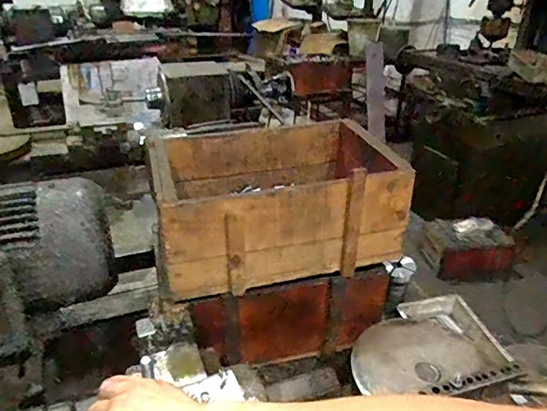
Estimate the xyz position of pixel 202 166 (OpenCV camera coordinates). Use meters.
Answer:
(-0.122, -0.067, 0.799)

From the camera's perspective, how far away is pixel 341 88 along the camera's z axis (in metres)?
2.50

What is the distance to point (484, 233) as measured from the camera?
226.2 centimetres

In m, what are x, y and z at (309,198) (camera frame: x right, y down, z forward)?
(0.048, -0.009, 0.621)

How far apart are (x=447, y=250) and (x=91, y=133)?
1.78m

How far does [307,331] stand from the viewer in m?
0.75

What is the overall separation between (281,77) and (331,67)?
3.635ft

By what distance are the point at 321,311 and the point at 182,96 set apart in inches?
33.03

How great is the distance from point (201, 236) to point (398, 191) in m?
0.29

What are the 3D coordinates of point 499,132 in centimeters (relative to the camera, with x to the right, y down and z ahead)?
(122.8, -39.6, 251.3)

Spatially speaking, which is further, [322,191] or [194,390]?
[322,191]

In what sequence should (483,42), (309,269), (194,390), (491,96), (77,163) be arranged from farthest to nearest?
(483,42) → (491,96) → (77,163) → (309,269) → (194,390)

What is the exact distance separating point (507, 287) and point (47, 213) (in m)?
2.20

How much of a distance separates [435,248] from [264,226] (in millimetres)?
1896

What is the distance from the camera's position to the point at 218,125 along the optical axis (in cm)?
113.2

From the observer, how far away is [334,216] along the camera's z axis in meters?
0.65

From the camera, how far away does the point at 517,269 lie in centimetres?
227.9

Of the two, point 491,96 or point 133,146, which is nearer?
point 133,146

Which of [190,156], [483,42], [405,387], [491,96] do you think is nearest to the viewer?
[405,387]

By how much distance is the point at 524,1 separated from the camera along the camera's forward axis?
2260 mm

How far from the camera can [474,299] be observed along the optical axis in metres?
2.32

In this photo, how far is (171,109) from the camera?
1356 millimetres

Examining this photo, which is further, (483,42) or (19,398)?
(483,42)
